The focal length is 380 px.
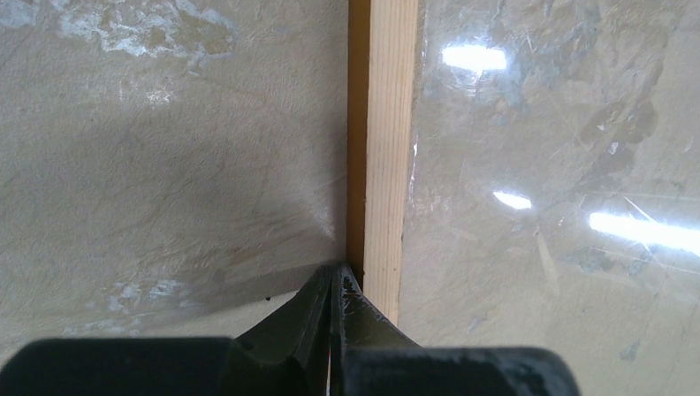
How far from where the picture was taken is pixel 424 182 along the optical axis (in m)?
0.15

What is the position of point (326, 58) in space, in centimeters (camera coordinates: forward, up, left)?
(12.5, 4.5, 0.8)

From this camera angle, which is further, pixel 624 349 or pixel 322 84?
pixel 624 349

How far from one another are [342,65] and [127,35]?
0.207 feet

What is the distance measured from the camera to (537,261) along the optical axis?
185 mm

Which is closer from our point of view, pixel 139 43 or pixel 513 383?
pixel 513 383

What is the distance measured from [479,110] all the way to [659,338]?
0.22 meters

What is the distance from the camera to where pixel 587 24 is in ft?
0.49

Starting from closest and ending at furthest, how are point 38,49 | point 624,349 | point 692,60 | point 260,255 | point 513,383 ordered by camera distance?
1. point 513,383
2. point 38,49
3. point 260,255
4. point 692,60
5. point 624,349

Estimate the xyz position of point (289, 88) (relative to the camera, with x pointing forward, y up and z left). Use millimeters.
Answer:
(124, 35, 20)

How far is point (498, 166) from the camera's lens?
159mm

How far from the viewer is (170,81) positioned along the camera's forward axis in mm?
113

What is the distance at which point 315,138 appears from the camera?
132 millimetres

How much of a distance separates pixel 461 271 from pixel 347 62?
104 millimetres

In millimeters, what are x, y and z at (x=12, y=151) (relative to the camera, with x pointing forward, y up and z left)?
(107, 13, 95)

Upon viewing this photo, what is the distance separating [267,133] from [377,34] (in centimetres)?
4.7

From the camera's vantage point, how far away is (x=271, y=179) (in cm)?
13.2

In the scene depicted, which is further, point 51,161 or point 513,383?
point 51,161

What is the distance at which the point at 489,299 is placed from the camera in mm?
183

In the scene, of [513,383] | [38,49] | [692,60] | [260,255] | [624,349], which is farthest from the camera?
[624,349]

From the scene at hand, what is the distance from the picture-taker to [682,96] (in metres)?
0.18

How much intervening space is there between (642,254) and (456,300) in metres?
0.12

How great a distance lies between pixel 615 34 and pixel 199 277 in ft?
0.63
